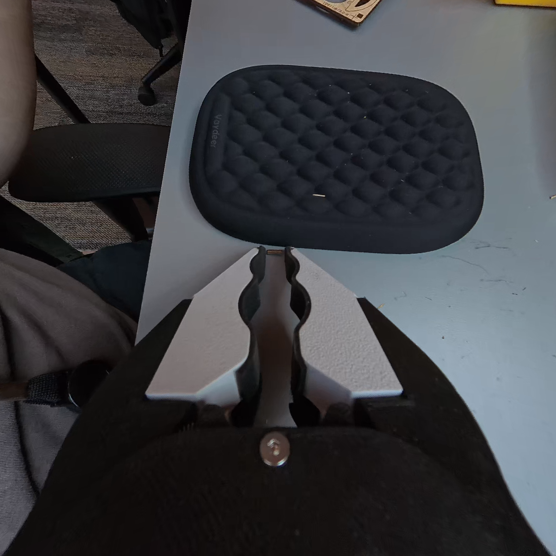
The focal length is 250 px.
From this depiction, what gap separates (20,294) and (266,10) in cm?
28.4

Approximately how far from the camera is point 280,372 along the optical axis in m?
0.140

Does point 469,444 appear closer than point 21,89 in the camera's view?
Yes

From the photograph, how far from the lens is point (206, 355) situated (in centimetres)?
7.5

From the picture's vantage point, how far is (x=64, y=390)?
0.147 metres

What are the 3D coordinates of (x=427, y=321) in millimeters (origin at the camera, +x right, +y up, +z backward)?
(88, -25, -149)

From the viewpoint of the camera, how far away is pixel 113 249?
0.319 m

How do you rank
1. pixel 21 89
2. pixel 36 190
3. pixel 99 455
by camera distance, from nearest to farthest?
pixel 99 455
pixel 21 89
pixel 36 190

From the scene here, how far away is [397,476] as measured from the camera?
4.7cm

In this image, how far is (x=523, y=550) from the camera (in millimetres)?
42

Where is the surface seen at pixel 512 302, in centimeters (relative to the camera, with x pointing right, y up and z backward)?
(14.2, -1.5, -15.3)

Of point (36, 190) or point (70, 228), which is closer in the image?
point (36, 190)

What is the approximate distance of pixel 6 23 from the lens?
0.520 ft

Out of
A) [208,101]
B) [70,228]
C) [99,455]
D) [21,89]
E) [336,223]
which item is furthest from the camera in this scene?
[70,228]

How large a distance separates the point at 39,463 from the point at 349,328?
17.6cm

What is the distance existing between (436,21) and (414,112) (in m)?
0.126

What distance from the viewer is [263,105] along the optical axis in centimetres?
15.9

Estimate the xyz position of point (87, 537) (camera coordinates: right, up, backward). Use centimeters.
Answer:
(-3.0, -4.1, -4.1)

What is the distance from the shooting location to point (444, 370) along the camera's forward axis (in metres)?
0.143

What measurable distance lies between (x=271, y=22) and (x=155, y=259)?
21.4 centimetres

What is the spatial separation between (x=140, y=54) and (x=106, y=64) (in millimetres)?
154

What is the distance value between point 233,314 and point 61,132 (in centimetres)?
35.5

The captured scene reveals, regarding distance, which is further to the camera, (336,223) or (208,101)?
(208,101)
